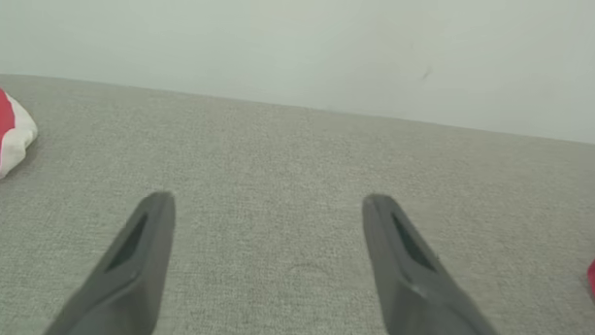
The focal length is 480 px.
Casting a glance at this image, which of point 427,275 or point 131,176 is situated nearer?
point 427,275

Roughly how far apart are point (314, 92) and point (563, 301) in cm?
45.1

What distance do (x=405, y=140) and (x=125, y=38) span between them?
39.2 centimetres

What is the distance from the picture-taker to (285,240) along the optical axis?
0.889ft

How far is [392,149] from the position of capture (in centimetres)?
40.3

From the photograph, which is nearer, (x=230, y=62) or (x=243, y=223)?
(x=243, y=223)

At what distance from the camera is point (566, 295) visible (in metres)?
0.274

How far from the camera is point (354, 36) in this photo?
2.079 feet

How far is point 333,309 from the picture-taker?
234 millimetres

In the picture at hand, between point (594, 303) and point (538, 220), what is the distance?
0.244 feet

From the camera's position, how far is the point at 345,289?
24.5 cm

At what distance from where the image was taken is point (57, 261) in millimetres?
228

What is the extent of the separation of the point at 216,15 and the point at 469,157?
0.362 m

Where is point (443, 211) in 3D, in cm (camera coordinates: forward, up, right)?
(32.5, -3.0, 9.8)

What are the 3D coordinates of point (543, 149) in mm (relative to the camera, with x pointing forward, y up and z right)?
(464, 17, 230)

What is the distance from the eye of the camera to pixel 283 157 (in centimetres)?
35.7

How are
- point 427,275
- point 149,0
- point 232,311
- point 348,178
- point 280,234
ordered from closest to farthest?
point 427,275
point 232,311
point 280,234
point 348,178
point 149,0

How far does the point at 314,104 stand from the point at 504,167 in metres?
0.316

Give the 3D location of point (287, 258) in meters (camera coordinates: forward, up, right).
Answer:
(0.258, -0.050, -0.004)

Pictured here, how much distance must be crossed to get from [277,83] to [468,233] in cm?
40.3

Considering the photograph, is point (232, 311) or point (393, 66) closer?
point (232, 311)

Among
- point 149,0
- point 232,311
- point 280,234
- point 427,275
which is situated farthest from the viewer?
point 149,0

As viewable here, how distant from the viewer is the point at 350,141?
0.405 m
